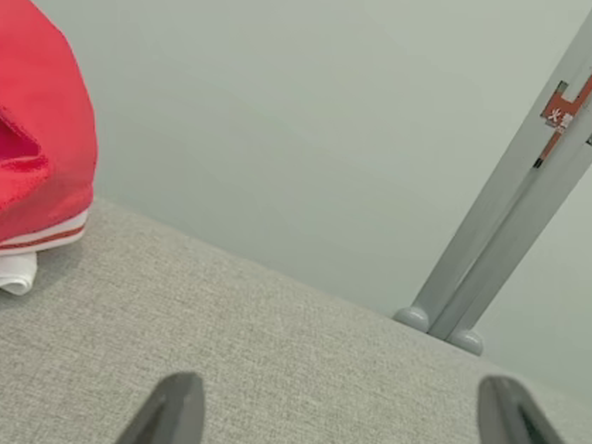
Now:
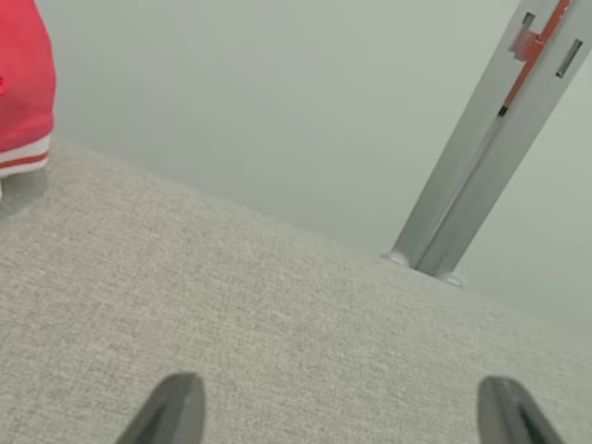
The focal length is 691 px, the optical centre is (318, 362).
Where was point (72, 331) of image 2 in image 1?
[104, 423]
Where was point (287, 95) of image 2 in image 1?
[317, 146]
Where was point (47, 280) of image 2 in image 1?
[79, 364]
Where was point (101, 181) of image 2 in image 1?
[134, 248]
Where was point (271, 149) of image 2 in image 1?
[298, 198]
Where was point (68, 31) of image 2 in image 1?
[102, 73]
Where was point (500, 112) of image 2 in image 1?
[530, 174]
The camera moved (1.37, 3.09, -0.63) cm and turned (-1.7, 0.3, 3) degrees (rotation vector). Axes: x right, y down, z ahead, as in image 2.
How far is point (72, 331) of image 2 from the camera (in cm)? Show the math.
Same point in image 1: (104, 423)
Lens distortion: small
Corrected for the turn = (104, 423) rotated by (1.7, -0.3, -3) degrees = (104, 414)
Parallax in y = 414 - 331 = 83 px
Pixels from centre = 414 - 362 = 52 px
Depth = (focal length · move down - pixels from centre · move ahead) / parallax = (691 · 3.09 - 52 · (-0.63)) / 83 = (2135.19 - (-32.76)) / 83 = 2167.95 / 83 = 26.1 cm
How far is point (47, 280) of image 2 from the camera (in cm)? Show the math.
Same point in image 1: (79, 364)
Lens distortion: small
Corrected for the turn = (79, 364) rotated by (1.7, -0.3, -3) degrees = (75, 356)
Parallax in y = 356 - 280 = 76 px
Pixels from centre = 356 - 362 = -6 px
Depth = (focal length · move down - pixels from centre · move ahead) / parallax = (691 · 3.09 - (-6) · (-0.63)) / 76 = (2135.19 - 3.78) / 76 = 2131.41 / 76 = 28.0 cm
